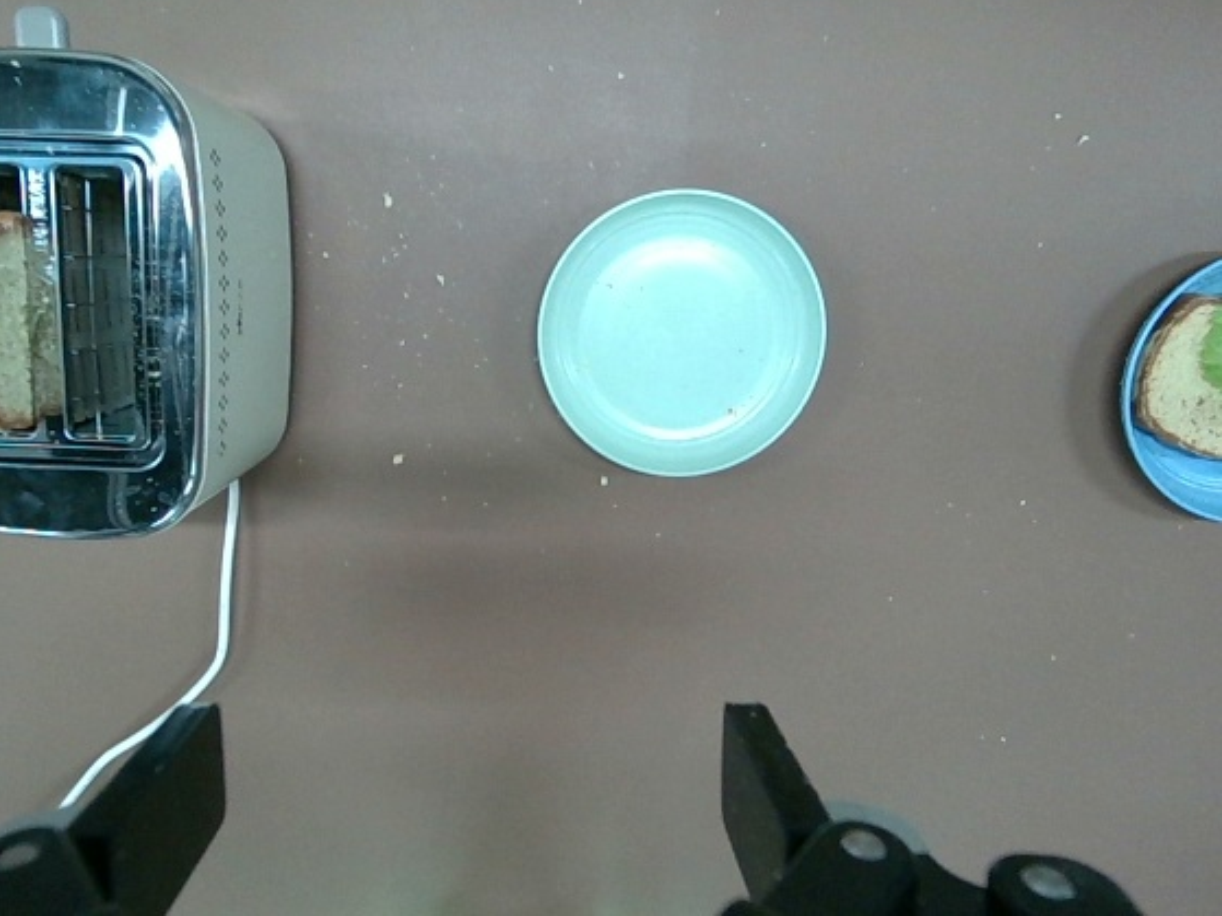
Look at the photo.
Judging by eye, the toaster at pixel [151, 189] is 16.4 in from the camera.
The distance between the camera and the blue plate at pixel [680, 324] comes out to 23.7 in.
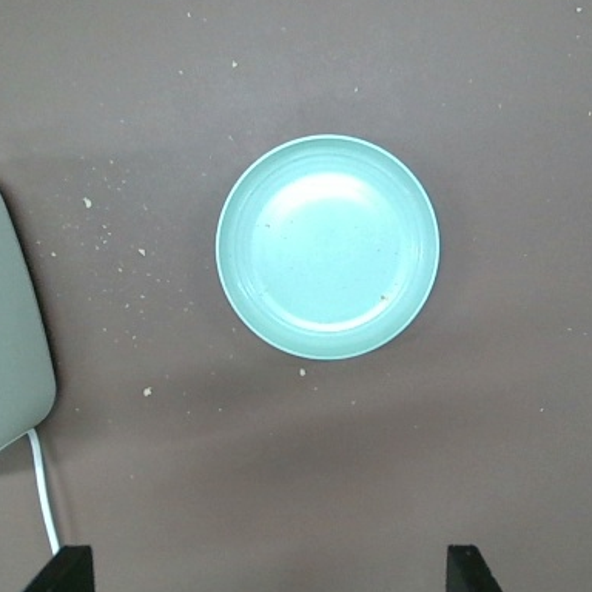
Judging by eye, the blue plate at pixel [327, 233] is 21.5 in from the camera.
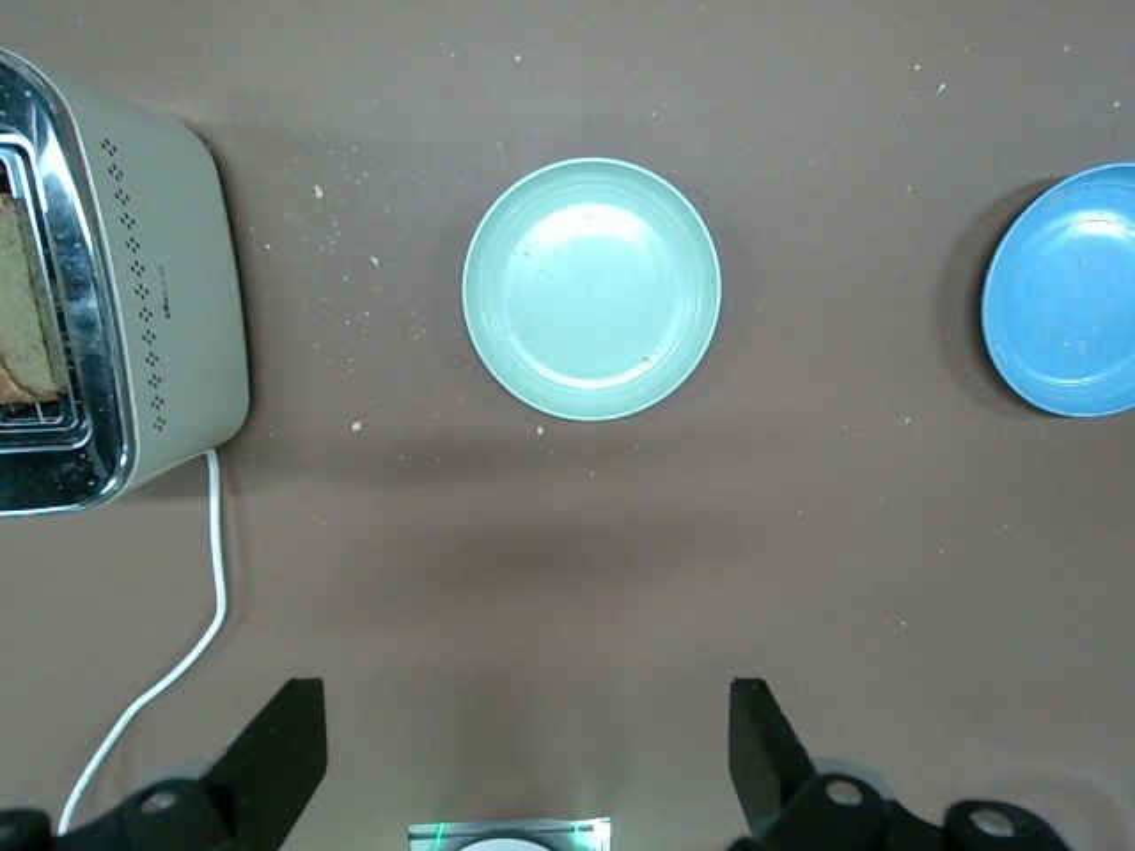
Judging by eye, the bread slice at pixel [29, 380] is 14.2 in from the camera.
